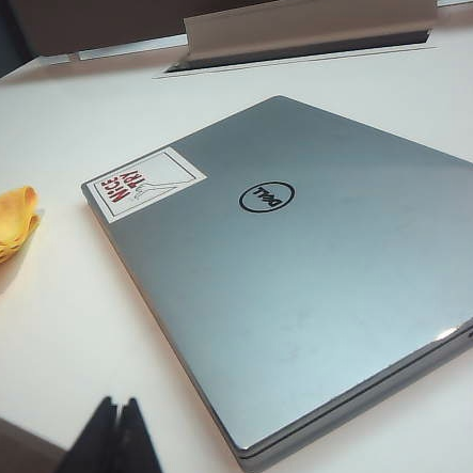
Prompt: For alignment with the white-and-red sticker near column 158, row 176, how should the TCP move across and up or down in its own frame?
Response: 0.005 metres to the left, then 0.105 metres down.

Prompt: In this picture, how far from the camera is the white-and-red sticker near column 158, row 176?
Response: Approximately 0.434 metres.

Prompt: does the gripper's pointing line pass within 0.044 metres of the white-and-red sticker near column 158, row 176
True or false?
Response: False.

